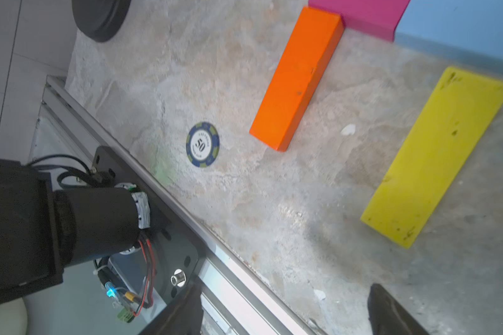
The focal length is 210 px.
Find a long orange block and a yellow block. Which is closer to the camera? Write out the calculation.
Long orange block: at (320, 28), depth ~ 13.9 cm
Yellow block: at (467, 99), depth ~ 10.7 cm
Compare the depths: 10.7 < 13.9
Answer: yellow block
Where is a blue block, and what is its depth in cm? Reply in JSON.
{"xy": [482, 25], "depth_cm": 10.4}
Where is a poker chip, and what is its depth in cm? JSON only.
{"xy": [202, 138], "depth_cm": 20.1}
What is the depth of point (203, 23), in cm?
20.7
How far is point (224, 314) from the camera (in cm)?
18.7
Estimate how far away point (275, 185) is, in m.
0.170
